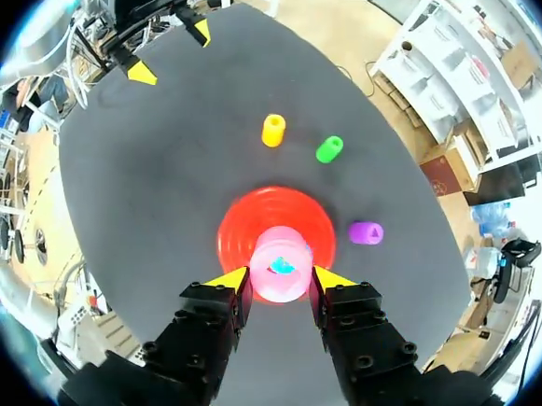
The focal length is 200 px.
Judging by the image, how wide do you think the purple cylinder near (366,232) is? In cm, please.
3.4 cm.
